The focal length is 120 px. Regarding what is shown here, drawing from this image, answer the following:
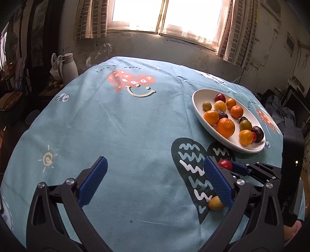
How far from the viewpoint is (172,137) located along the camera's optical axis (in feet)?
0.74

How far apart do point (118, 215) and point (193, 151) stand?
167mm

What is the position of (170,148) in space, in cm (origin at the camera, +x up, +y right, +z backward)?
(-4.6, 2.8, -20.7)

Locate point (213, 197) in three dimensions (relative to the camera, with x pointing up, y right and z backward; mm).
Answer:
(-115, 90, -141)

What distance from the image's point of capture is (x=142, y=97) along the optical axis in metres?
0.29

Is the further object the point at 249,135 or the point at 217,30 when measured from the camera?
the point at 217,30

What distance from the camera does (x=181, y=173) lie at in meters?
0.18

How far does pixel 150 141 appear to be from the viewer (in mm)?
210

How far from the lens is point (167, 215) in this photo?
126 millimetres

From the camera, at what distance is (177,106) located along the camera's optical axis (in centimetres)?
29.9

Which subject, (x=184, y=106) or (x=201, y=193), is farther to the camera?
(x=184, y=106)

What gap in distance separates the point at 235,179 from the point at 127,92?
0.952ft

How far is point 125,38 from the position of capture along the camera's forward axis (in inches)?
33.43

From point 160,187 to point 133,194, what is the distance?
0.135 ft

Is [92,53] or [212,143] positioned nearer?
[212,143]

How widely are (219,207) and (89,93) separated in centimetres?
35.8

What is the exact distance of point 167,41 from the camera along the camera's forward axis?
85.6cm
